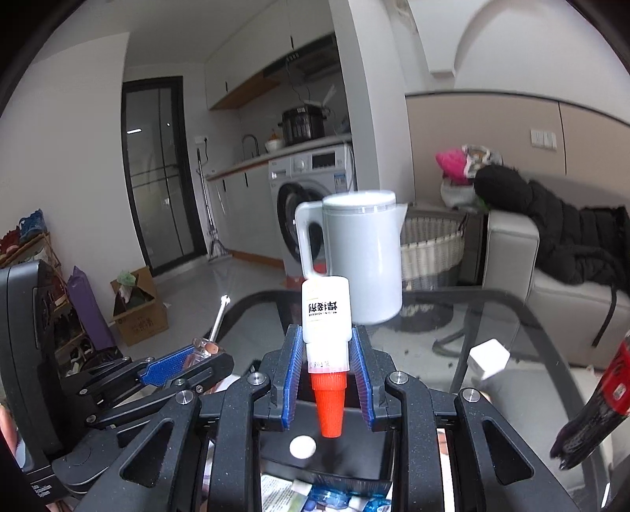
**The spot at pixel x=517, y=176 is how far from the spot at pixel x=122, y=329 (mm)? A rough figure will do.**
My estimate is 2159 mm.

**Locate a white glue bottle and estimate the distance from the camera (mm).**
x=326, y=319, 121 mm

**Distance of the white cube from camera < 500 mm? (Y/N)**
Y

